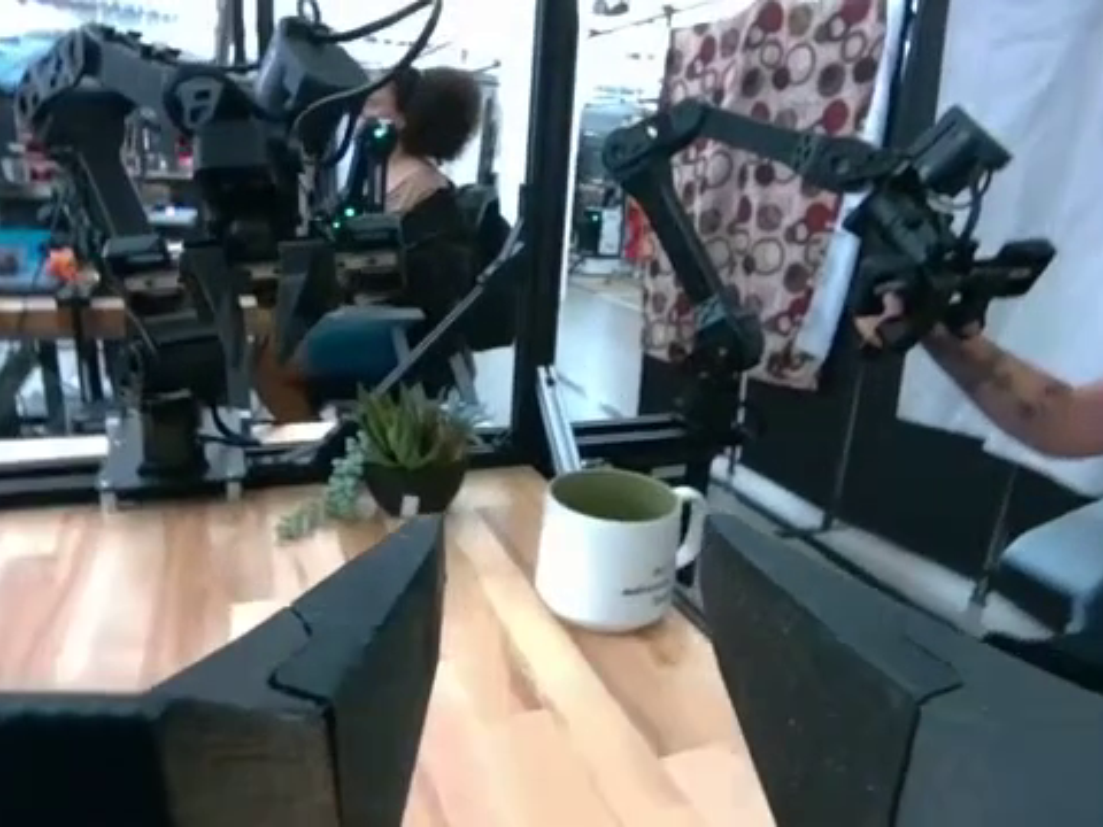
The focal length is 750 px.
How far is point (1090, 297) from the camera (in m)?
1.814
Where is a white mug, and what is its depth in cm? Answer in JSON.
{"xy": [614, 552], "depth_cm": 50.1}
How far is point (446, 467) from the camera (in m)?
0.662
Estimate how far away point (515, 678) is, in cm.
47.4
